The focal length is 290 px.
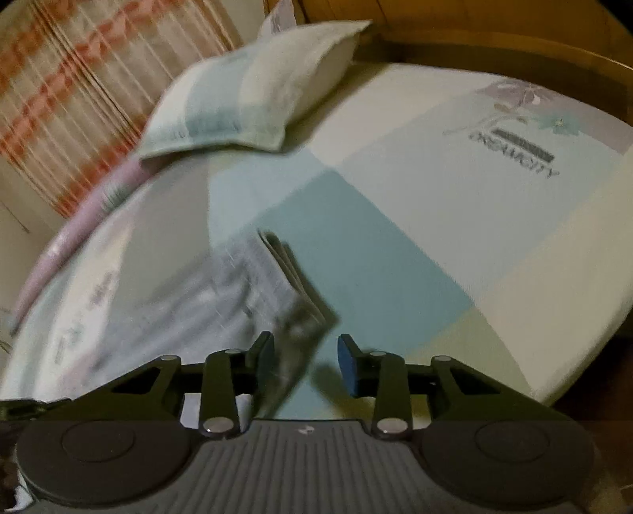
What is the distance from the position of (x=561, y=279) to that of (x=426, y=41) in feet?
1.716

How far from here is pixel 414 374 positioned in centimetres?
8.6

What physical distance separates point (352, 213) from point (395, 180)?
0.053 m

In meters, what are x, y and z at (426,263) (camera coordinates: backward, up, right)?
(-0.188, 0.006, 0.079)

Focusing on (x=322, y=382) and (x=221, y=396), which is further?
(x=322, y=382)

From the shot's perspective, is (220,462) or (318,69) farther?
(318,69)

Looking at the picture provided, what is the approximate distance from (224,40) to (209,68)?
178.3 cm

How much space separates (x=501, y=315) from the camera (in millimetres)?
139

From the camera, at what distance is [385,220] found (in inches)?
9.13

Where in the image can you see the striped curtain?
[59, 99]

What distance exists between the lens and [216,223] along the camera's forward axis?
396 millimetres

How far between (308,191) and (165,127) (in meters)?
0.619

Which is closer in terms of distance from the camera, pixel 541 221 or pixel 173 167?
pixel 541 221

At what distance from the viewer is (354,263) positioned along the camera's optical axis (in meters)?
0.220

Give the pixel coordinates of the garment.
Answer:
[253,284]

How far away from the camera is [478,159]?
21.8 centimetres

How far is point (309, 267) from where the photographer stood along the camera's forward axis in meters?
0.243

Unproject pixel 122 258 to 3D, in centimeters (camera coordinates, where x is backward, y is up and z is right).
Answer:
(-56.0, 3.0, -41.9)

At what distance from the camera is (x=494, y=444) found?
43 millimetres
